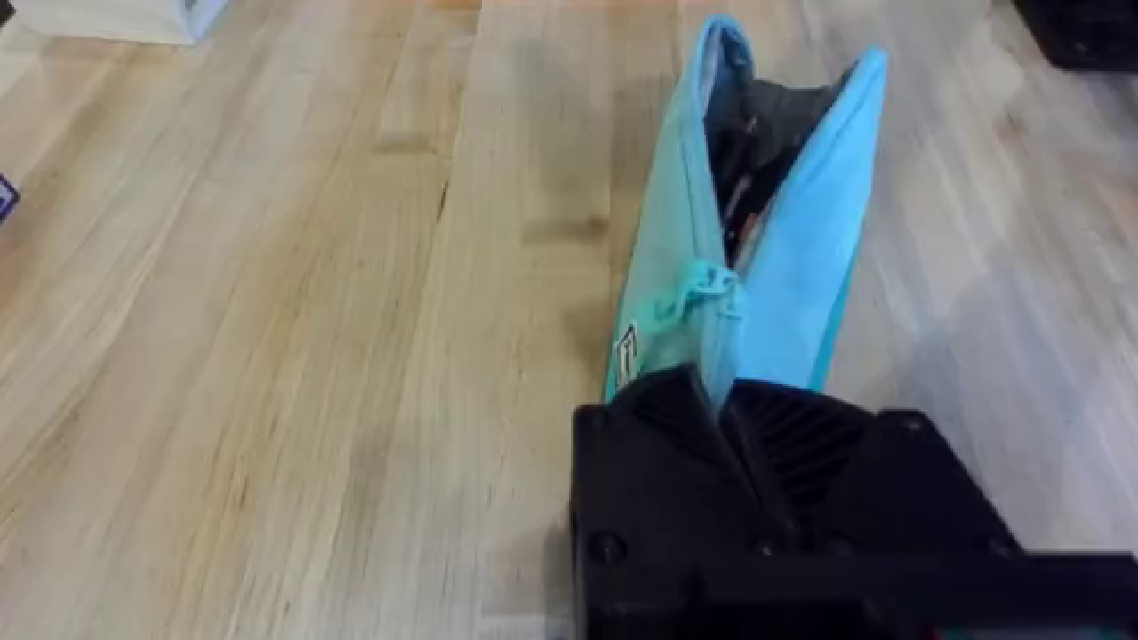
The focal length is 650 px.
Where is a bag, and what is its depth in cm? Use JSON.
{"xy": [795, 207], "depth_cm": 21.3}
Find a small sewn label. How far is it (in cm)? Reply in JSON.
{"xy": [626, 345], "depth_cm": 22.1}
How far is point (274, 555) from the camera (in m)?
0.251
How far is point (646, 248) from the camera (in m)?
0.223
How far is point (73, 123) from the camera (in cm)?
38.1
